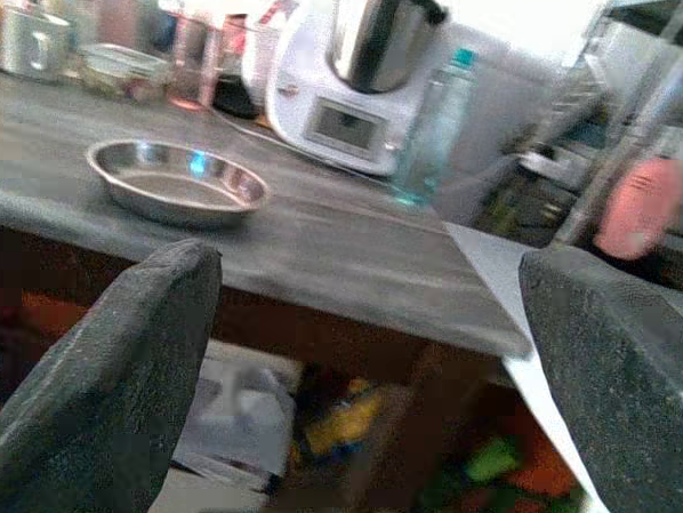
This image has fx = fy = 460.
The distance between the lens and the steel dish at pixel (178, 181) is 450 mm.
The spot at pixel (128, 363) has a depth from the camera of 61 mm.
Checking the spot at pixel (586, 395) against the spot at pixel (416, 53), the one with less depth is the spot at pixel (586, 395).
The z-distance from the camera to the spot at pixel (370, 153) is 738 mm.
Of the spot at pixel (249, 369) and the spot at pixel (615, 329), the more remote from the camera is the spot at pixel (249, 369).
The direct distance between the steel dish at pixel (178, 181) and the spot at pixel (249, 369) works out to 565 mm.
